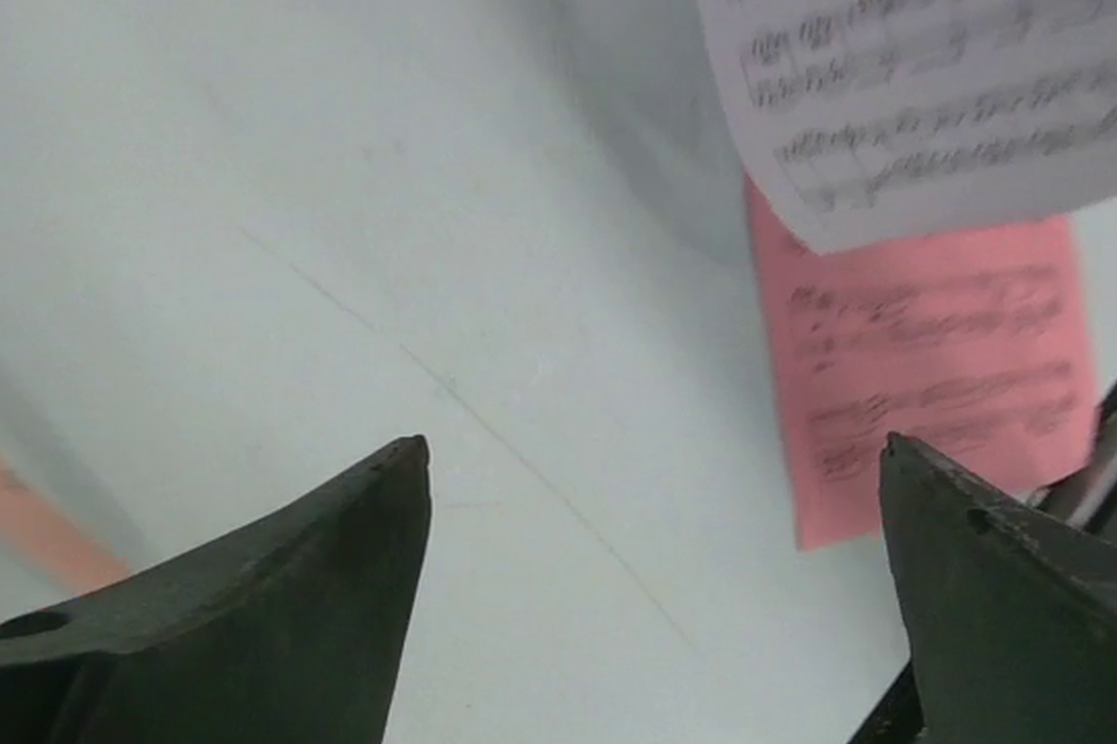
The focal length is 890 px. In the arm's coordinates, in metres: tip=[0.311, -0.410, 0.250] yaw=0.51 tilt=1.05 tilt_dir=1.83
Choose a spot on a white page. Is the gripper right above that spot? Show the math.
White page: pixel (1025, 27)
Going straight down, the gripper lands at: (435, 457)
Error right in the picture: about 0.128 m
Error up in the picture: about 0.119 m
Picture right, in the arm's axes = (cos(yaw), sin(yaw)) = (cos(0.51), sin(0.51)) = (0.873, 0.488)
Picture up, in the arm's axes = (-sin(yaw), cos(yaw)) = (-0.488, 0.873)
Move = error right * picture right + error up * picture up = 0.128 * (0.873, 0.488) + 0.119 * (-0.488, 0.873) = (0.054, 0.166) m
Target = tip + move = (0.311, -0.410) + (0.054, 0.166) = (0.365, -0.244) m
Distance to move = sqrt(0.054^2 + 0.166^2) = 0.175 m
Lined up (within 0.02 m)? 0.175 >= 0.02, so no
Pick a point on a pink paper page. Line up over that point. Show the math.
Pink paper page: pixel (928, 330)
Going straight down, the gripper lands at: (435, 457)
Error right in the picture: about 0.256 m
Error up in the picture: about 0.066 m
Picture right, in the arm's axes = (cos(yaw), sin(yaw)) = (cos(0.51), sin(0.51)) = (0.873, 0.488)
Picture up, in the arm's axes = (-sin(yaw), cos(yaw)) = (-0.488, 0.873)
Move = error right * picture right + error up * picture up = 0.256 * (0.873, 0.488) + 0.066 * (-0.488, 0.873) = (0.191, 0.183) m
Target = tip + move = (0.311, -0.410) + (0.191, 0.183) = (0.502, -0.227) m
Distance to move = sqrt(0.191^2 + 0.183^2) = 0.265 m
Lined up before moving (within 0.02 m)? 0.265 >= 0.02, so no
